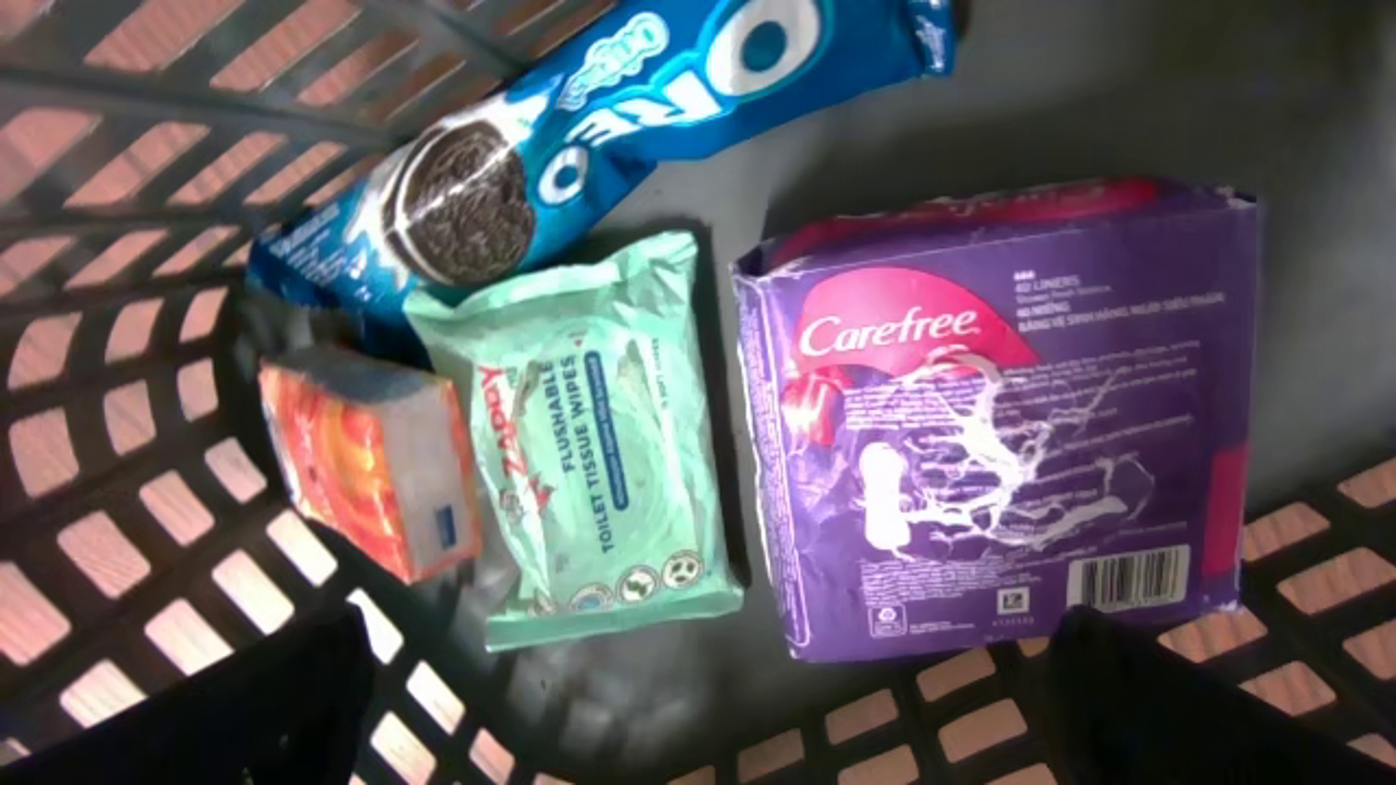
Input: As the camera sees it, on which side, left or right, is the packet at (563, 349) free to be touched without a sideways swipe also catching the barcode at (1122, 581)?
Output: left
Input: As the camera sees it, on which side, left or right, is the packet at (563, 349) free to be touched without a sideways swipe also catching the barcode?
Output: left
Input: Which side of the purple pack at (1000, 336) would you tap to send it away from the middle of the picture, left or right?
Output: left
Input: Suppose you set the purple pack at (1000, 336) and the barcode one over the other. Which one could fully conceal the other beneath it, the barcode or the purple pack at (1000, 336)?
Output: the purple pack
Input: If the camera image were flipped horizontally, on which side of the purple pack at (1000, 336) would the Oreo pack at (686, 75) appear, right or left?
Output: right
